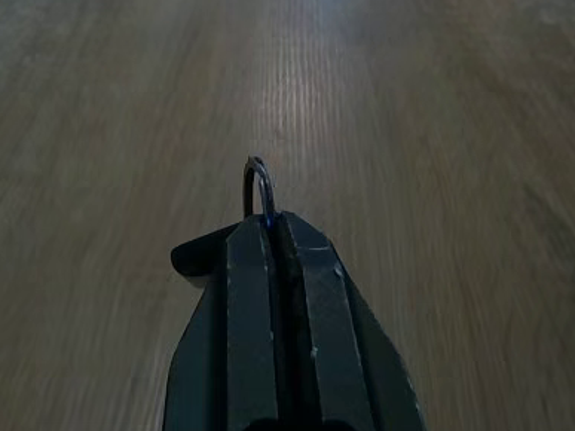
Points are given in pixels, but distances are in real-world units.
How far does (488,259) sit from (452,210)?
0.031m

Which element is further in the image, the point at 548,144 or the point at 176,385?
the point at 548,144

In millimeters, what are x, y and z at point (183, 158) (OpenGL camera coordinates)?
(-55, 30, -306)

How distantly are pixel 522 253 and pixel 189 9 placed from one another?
0.960 ft

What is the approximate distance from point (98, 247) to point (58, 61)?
17.8 cm

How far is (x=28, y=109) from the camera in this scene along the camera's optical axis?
0.333 m

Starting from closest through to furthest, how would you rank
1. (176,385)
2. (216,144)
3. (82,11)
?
(176,385), (216,144), (82,11)

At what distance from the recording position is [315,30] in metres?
0.410

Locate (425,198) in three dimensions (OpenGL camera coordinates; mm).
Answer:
(65, 9, -292)

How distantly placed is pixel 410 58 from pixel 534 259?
0.171 meters

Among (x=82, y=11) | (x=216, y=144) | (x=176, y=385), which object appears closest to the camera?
(x=176, y=385)

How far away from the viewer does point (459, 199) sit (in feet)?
0.958

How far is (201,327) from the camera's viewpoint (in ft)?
0.260

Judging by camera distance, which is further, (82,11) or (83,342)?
(82,11)

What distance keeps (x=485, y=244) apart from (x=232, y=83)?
17.6cm

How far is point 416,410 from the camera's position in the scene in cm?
7.2

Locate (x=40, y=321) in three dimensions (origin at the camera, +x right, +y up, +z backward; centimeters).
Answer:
(-9.7, -4.2, -22.9)

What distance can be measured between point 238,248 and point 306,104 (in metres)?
0.264

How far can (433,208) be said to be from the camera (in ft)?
0.943

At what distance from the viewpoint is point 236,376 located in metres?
0.071

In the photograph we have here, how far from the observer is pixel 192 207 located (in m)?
0.280

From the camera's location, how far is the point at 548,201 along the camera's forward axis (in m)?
0.292

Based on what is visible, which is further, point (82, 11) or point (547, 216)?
point (82, 11)
